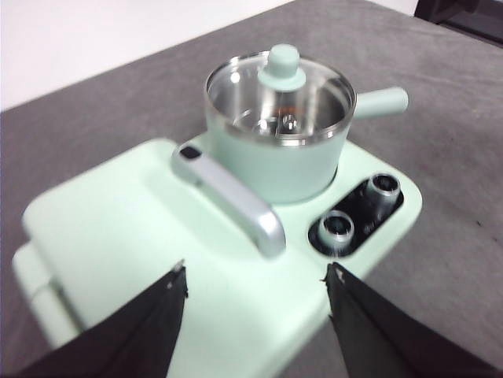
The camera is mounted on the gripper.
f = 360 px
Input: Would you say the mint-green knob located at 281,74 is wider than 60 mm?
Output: no
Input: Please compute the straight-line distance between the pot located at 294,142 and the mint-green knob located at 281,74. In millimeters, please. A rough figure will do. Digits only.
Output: 73
